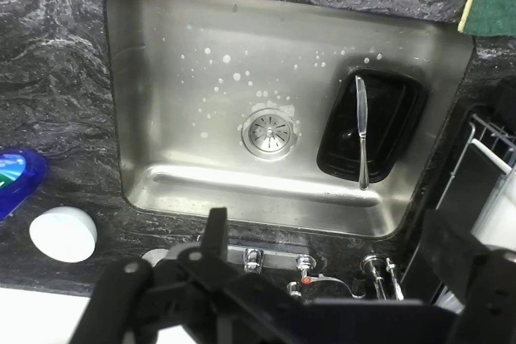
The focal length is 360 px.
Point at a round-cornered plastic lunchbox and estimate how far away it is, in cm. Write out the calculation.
Position in the image: (390, 115)
Edge pixels: (347, 179), (393, 73)
Size in pixels = sqrt((393 - 347)**2 + (179 - 73)**2) = 116 px
Real size ~ 23.1 cm
Depth = focal length * real size / size in pixels = 360 * 23.1 / 116 = 71.7 cm
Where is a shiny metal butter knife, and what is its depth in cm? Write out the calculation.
Position in the image: (362, 115)
Edge pixels: (361, 77), (364, 189)
Size in pixels = sqrt((364 - 361)**2 + (189 - 77)**2) = 112 px
Real size ~ 23.5 cm
Depth = focal length * real size / size in pixels = 360 * 23.5 / 112 = 75.5 cm
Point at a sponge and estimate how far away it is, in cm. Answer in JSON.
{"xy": [501, 17], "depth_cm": 46.7}
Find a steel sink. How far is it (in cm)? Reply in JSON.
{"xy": [168, 117], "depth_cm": 74.7}
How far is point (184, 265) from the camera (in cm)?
11.0
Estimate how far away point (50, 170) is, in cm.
67.3
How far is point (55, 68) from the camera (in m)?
0.57
